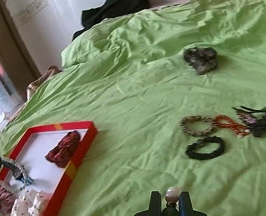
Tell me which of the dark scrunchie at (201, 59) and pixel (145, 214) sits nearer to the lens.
pixel (145, 214)

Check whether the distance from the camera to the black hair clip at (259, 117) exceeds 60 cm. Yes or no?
no

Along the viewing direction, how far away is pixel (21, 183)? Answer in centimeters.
35.8

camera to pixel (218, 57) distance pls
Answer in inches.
19.0

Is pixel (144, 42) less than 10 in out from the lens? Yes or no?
no

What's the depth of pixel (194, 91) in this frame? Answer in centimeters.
40.7

